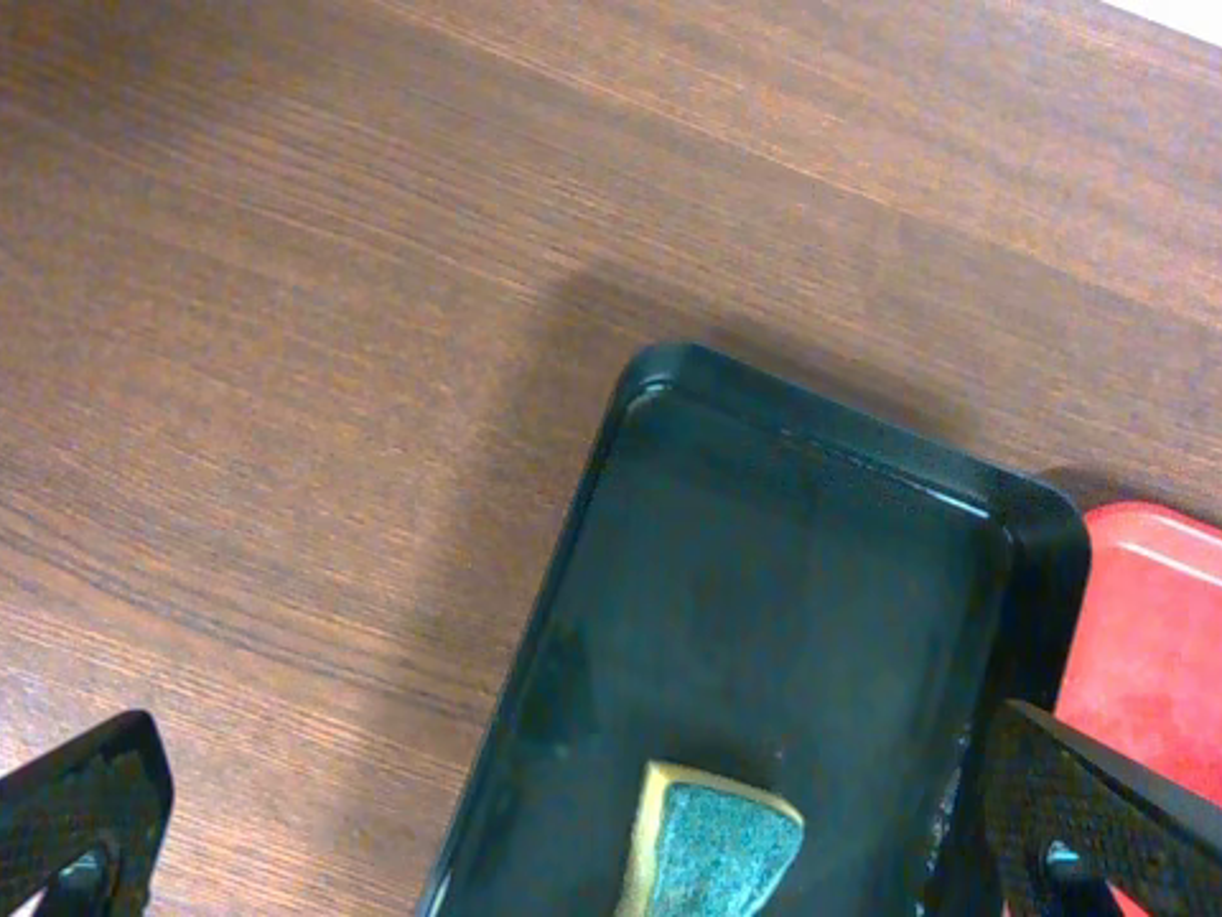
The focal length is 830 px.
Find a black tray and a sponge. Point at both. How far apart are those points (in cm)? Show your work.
Black tray: at (813, 594), depth ≈ 33.0 cm
Sponge: at (716, 841), depth ≈ 28.2 cm
Offset in the image plane ≈ 9.0 cm
Depth offset = 33.0 − 28.2 = 4.8 cm
Total distance = √(offset in the image plane² + depth offset²) = √(9.0² + 4.8²) = 10.2 cm
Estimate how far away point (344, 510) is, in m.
0.32
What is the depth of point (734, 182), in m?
0.36
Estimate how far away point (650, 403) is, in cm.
33.6
